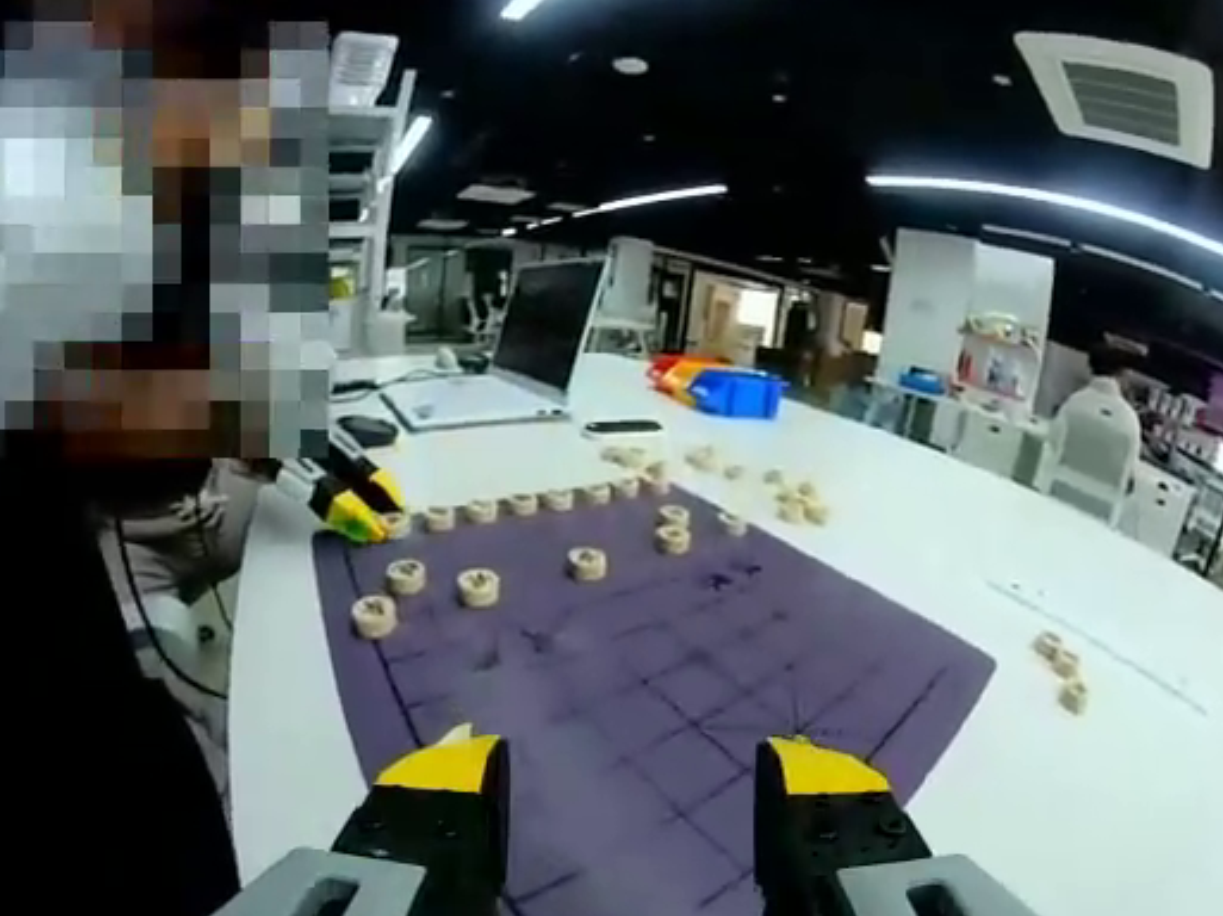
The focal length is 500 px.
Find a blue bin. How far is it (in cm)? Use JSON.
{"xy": [723, 392], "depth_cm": 92.9}
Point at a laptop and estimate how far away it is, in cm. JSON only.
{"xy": [549, 316], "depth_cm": 82.0}
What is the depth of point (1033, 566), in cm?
43.9
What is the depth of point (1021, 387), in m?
2.798
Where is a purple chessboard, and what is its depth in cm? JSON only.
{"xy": [632, 690], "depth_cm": 24.7}
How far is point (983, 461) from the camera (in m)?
2.544
